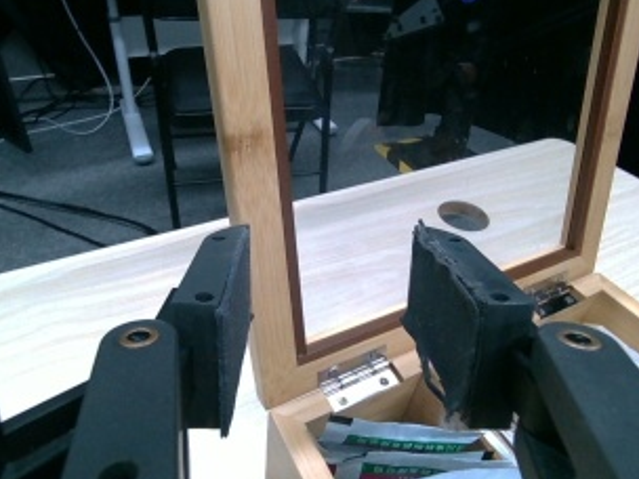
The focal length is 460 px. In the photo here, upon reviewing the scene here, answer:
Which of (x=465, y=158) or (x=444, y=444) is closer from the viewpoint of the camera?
(x=444, y=444)

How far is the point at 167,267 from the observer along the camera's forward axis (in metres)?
0.366

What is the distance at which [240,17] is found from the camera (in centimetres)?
14.6

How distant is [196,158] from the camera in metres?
1.657

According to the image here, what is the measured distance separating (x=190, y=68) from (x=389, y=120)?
115.4 centimetres

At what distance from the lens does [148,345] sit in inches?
2.66

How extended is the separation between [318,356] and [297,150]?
3.75 inches

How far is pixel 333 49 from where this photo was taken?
169 mm

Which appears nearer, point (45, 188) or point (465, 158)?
point (465, 158)

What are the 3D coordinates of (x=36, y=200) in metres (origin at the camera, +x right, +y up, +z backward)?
(-0.881, 0.121, -1.366)

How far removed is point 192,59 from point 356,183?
1205mm

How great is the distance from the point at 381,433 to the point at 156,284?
0.226 meters

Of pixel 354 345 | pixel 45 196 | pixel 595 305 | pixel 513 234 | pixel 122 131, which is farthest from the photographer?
pixel 122 131

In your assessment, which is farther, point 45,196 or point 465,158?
point 45,196

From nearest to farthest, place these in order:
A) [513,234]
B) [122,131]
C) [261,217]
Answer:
[261,217], [513,234], [122,131]

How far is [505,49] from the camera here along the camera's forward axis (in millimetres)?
213

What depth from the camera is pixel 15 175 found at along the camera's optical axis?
146.8cm

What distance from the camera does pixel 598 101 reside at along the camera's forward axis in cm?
25.0

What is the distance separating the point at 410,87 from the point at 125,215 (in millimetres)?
1341

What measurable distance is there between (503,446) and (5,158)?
1825mm

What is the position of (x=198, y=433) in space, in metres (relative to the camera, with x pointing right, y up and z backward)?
(-0.072, -0.115, -0.265)

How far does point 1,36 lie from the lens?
5.507ft

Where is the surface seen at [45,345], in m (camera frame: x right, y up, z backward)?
(-0.187, -0.072, -0.298)
